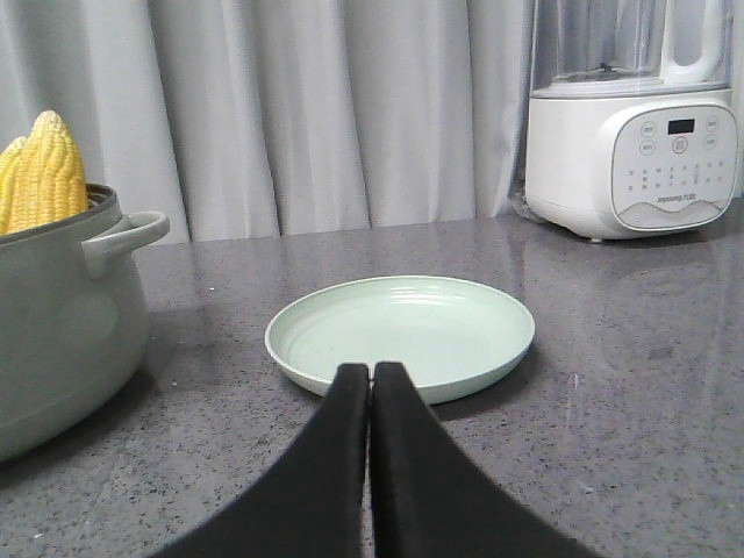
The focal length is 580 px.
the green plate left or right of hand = right
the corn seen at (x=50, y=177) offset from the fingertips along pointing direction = 30 cm
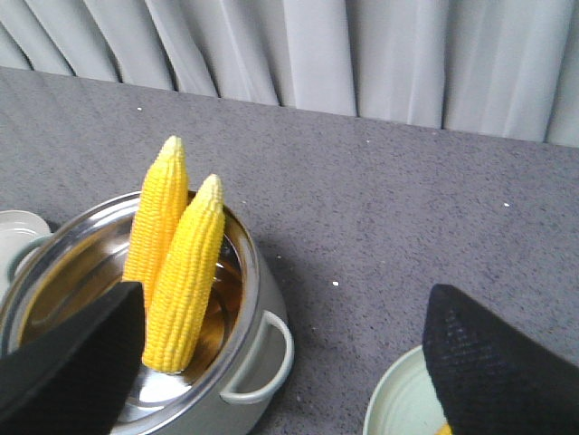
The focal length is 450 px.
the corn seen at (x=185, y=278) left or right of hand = left
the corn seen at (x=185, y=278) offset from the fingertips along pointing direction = 25 cm
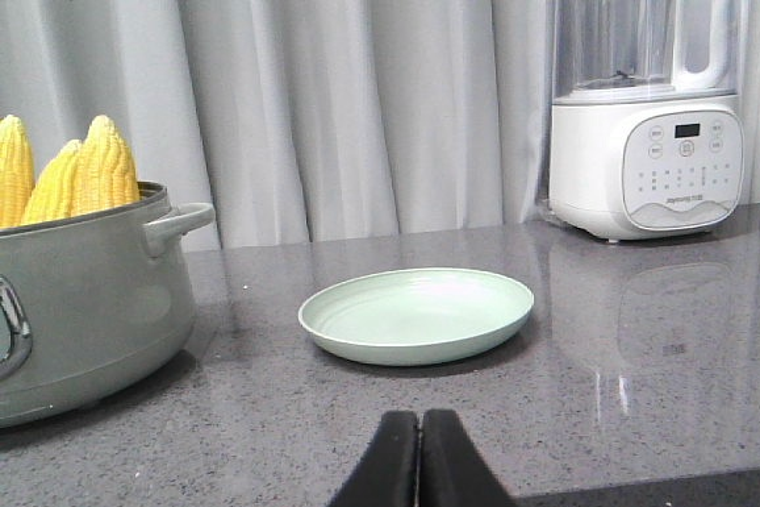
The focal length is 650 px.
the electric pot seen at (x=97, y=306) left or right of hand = left
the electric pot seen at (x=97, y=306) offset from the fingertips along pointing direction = 30 cm
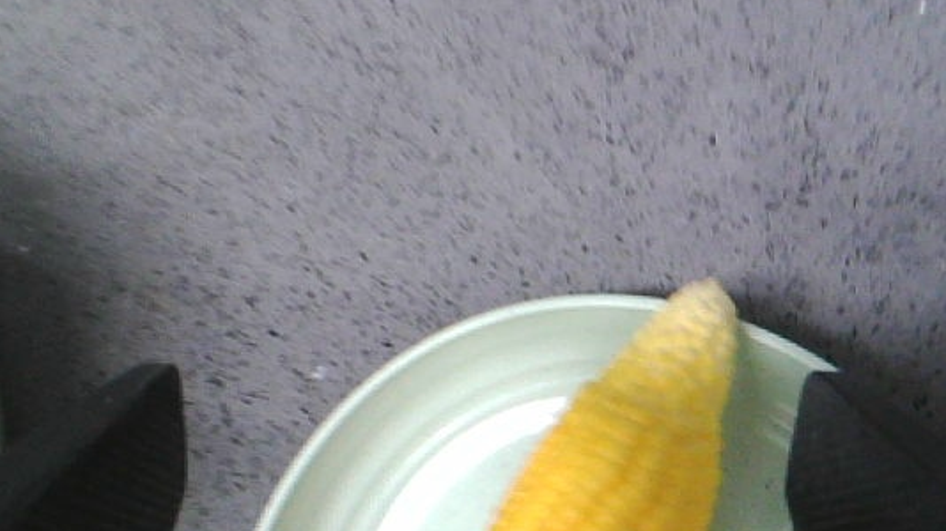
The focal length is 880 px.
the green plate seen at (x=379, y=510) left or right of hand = left
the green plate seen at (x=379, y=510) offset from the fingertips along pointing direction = 10 cm
